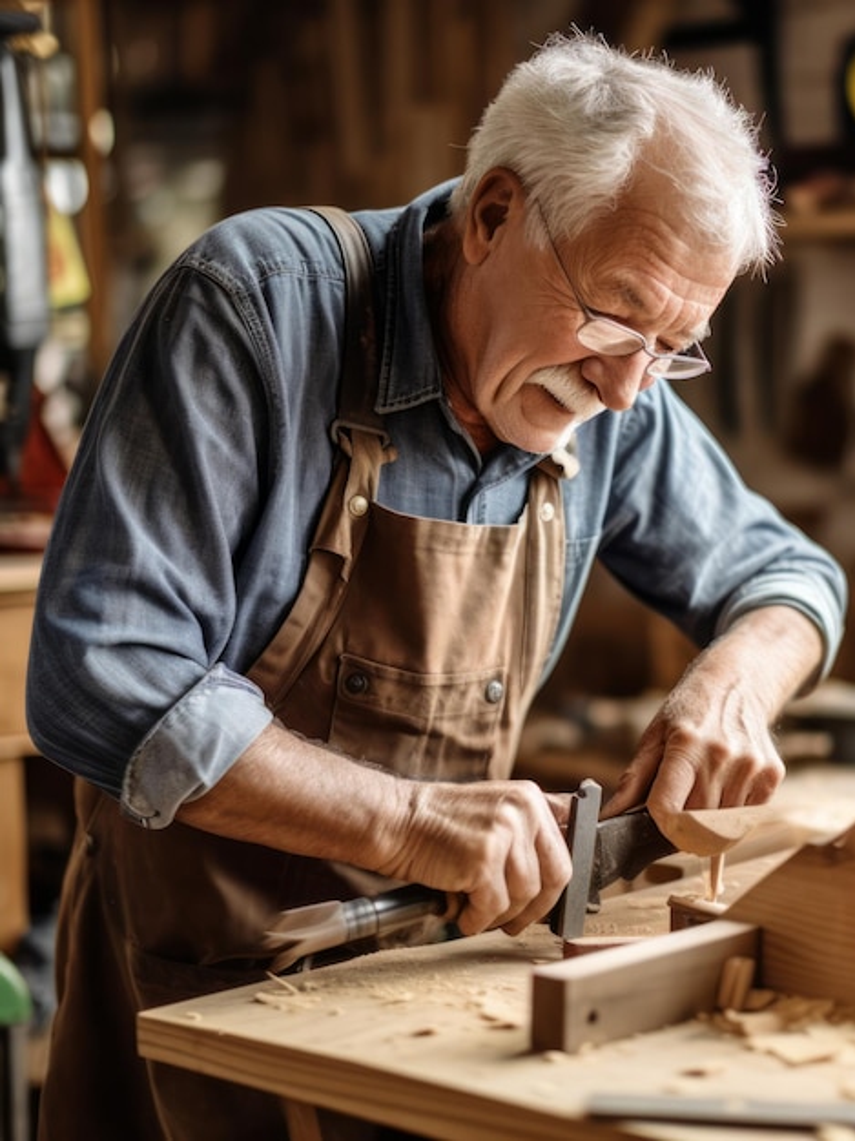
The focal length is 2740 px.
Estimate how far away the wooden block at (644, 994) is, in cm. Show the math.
Edge pixels: (530, 1011), (756, 953)
Actual span ≈ 13.2 cm
Span in the image = √((756 - 530)² + (1011 - 953)²) = 233 px
Distance from the camera = focal length × actual span / span in the image = 2740 × 13.2 / 233 = 155.2 cm
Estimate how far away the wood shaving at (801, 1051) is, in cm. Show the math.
Edge pixels: (748, 1045), (842, 1045)
Actual span ≈ 5.2 cm
Span in the image = 842 - 748 = 94 px
Distance from the camera = focal length × actual span / span in the image = 2740 × 5.2 / 94 = 151.6 cm
